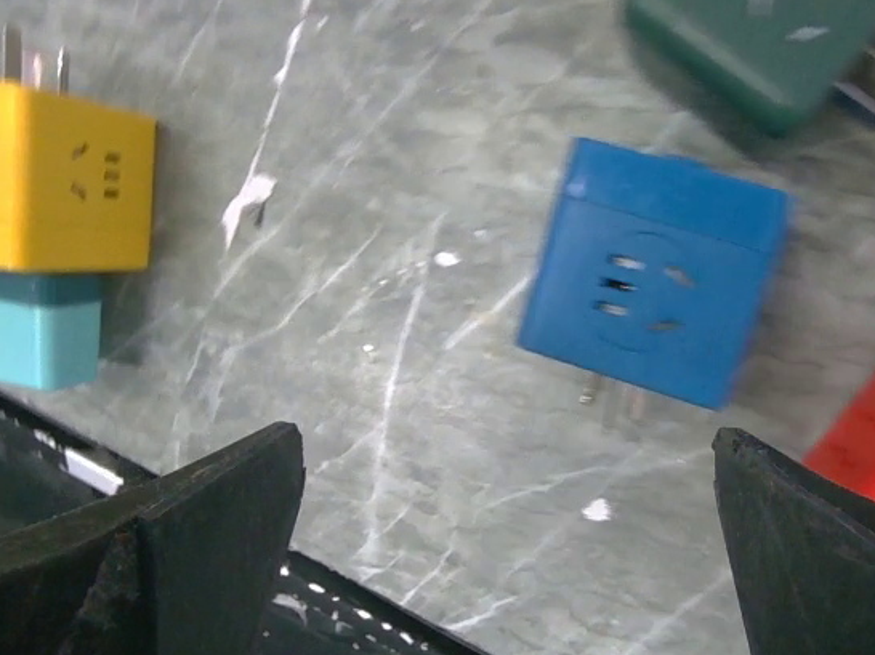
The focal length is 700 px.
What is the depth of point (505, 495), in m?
0.260
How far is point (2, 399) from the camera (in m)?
0.303
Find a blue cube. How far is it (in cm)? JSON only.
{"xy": [667, 231], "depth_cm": 17.7}
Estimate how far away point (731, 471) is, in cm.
13.3
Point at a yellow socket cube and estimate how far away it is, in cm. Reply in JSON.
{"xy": [16, 164], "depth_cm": 21.6}
